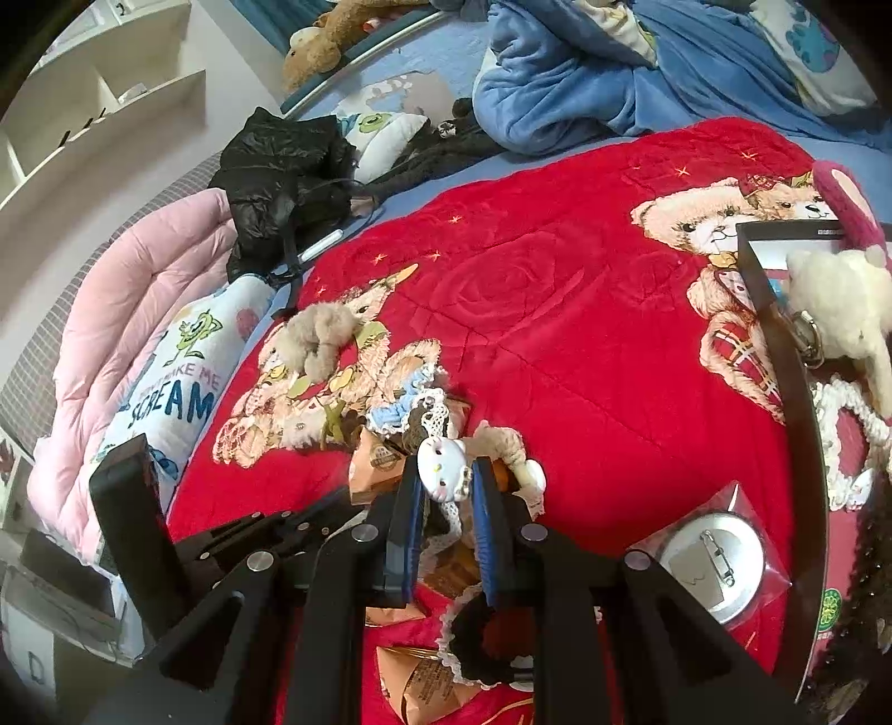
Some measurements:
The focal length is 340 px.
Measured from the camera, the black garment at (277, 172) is 30 in away.
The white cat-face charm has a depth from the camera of 4 in.
